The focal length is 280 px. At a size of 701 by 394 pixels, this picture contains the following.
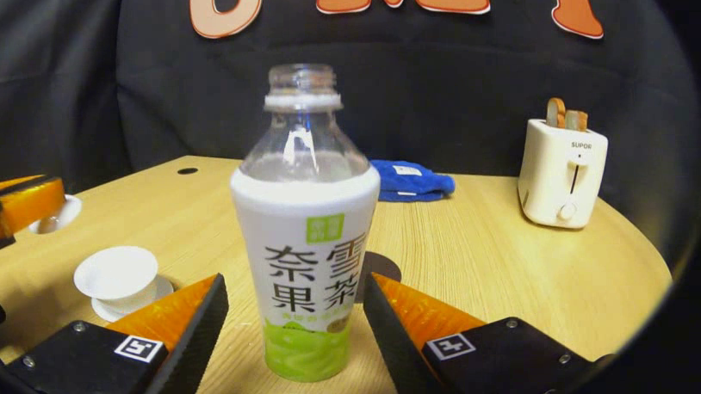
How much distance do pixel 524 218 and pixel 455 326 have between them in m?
0.377

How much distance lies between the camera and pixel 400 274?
30.2cm

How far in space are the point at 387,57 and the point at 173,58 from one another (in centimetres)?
57.0

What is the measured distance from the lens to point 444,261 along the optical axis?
0.319 m

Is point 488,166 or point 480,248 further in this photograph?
point 488,166

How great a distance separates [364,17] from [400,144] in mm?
292

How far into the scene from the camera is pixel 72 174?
51.6cm

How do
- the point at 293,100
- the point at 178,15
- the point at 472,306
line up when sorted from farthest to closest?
the point at 178,15
the point at 472,306
the point at 293,100

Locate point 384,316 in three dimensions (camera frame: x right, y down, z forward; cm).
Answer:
(1.9, 6.4, 11.9)

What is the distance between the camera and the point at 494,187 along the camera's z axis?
495mm

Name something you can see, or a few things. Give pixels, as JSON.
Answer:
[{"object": "uncapped water bottle", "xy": [307, 232]}, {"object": "toaster", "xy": [562, 172]}, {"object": "open teacup", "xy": [117, 273]}]

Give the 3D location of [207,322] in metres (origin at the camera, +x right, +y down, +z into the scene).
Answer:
(-0.061, 0.069, 0.104)

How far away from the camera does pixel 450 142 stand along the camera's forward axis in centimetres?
51.0

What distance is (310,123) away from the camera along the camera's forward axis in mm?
102

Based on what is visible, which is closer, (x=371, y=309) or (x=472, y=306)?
(x=371, y=309)

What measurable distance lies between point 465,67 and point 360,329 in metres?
0.482

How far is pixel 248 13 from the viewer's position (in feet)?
1.481

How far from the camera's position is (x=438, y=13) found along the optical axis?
0.379 metres
